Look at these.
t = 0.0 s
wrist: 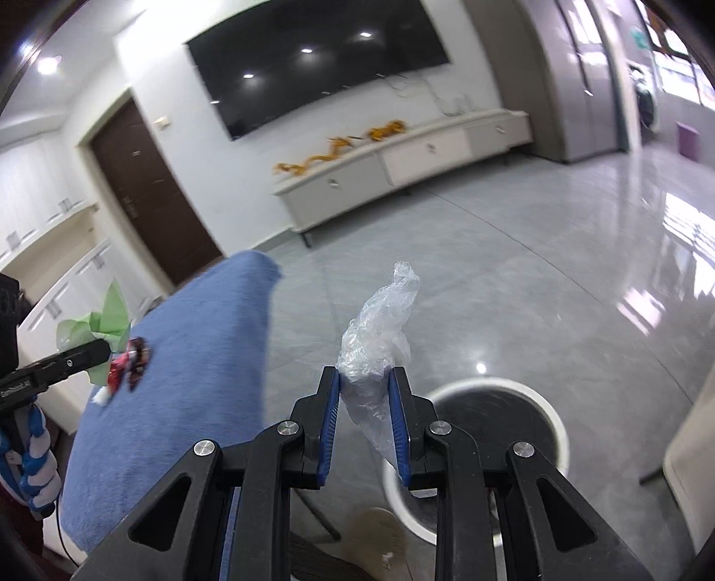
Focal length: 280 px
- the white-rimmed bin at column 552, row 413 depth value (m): 0.286
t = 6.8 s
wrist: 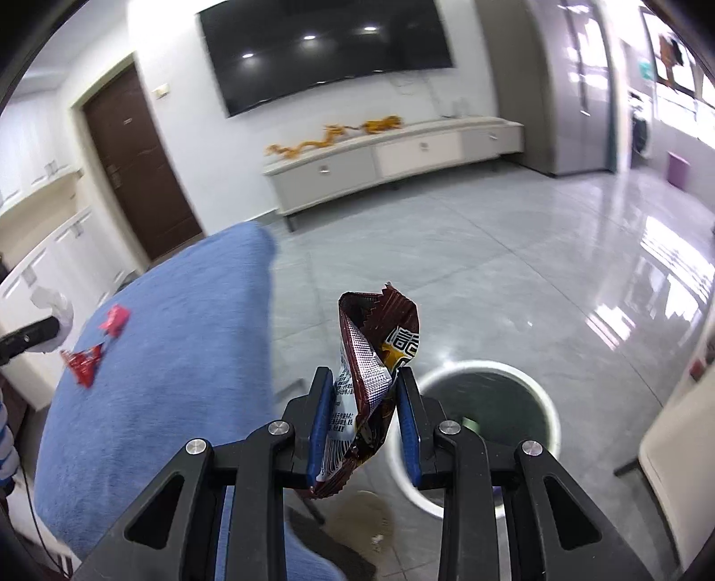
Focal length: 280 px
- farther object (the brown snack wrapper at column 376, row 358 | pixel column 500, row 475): brown snack wrapper at column 376, row 358
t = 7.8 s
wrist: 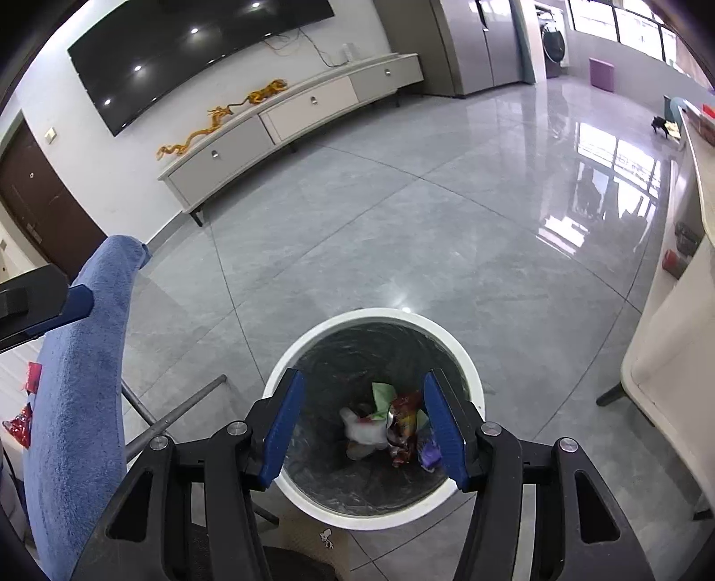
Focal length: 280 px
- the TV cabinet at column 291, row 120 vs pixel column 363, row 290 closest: pixel column 363, row 290
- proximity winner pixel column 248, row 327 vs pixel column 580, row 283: pixel column 580, row 283
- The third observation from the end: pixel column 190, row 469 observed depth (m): 0.054
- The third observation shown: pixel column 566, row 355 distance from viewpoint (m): 0.443
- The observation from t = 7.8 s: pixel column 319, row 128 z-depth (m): 1.696
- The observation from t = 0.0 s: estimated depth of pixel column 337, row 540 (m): 0.447
